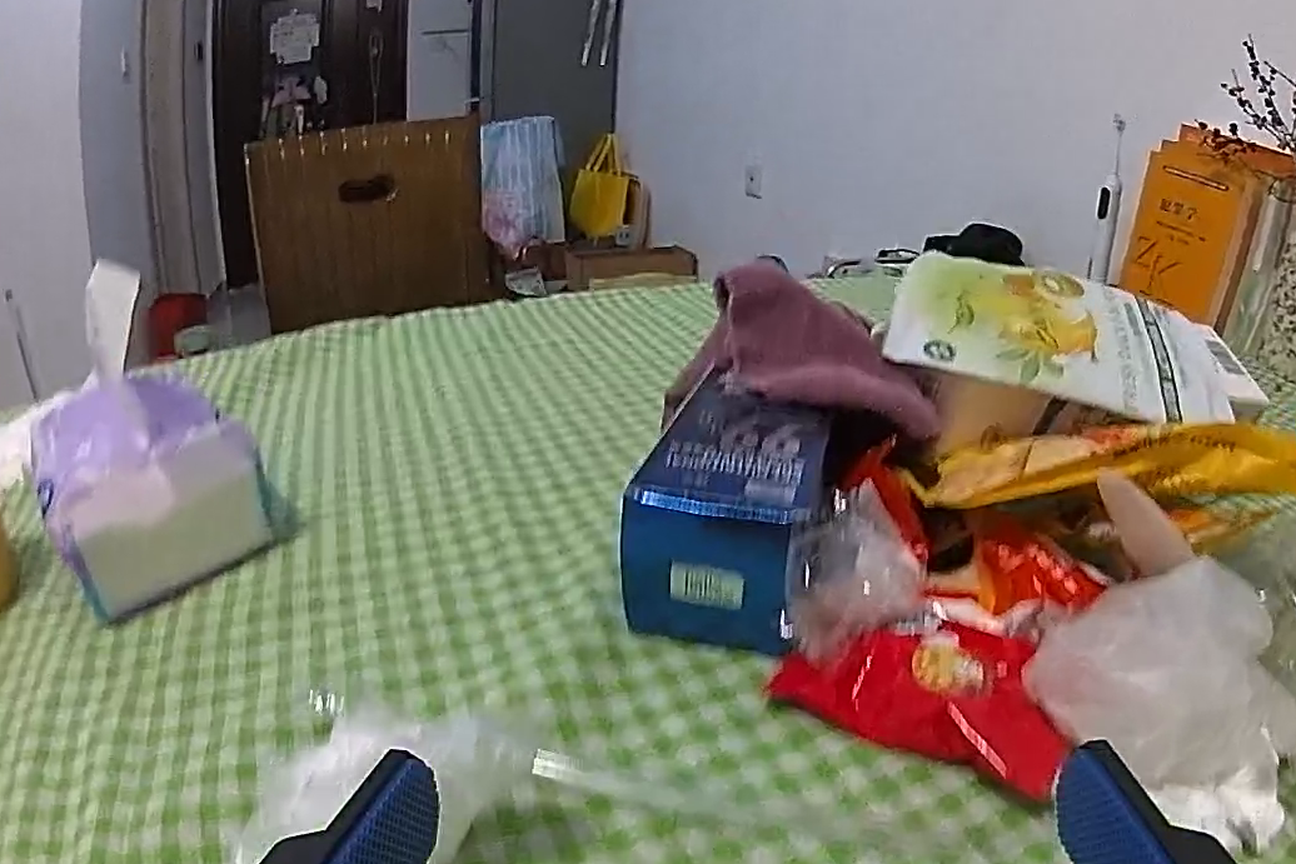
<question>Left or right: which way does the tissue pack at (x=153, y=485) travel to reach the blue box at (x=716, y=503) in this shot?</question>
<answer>right</answer>
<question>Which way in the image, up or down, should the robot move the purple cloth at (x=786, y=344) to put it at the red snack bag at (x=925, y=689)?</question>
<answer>down</answer>
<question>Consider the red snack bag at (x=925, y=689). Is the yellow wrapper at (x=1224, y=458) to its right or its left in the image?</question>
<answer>right</answer>
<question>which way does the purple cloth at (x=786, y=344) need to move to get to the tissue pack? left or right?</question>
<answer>left</answer>
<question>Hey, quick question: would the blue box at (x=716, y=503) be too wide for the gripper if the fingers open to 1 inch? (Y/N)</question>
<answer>Y</answer>
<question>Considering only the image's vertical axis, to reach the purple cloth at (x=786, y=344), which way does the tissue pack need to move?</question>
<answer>up</answer>
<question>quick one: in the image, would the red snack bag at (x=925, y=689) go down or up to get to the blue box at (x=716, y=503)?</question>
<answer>up</answer>
